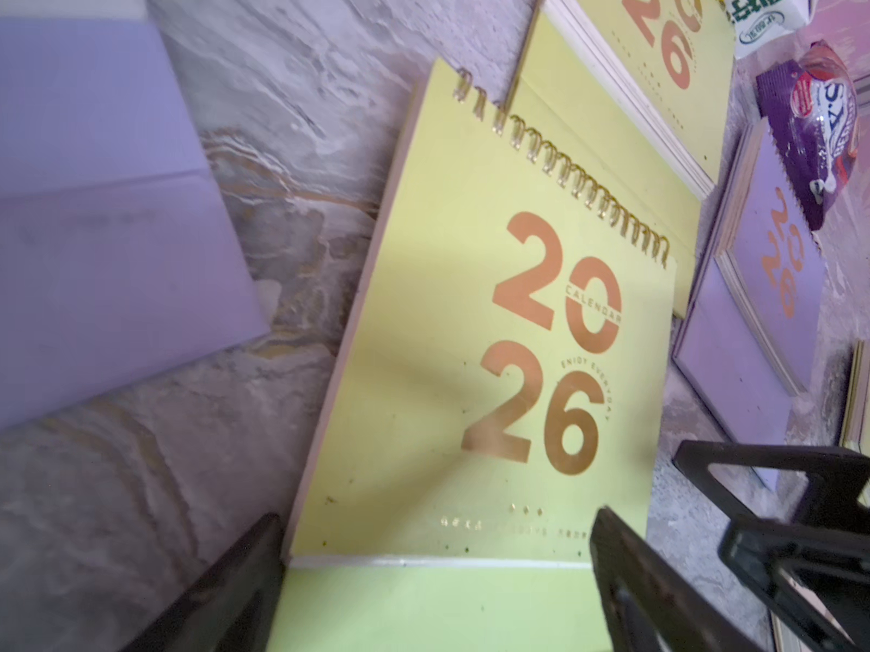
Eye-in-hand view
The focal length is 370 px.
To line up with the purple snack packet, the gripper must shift right.
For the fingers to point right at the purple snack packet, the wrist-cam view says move up.
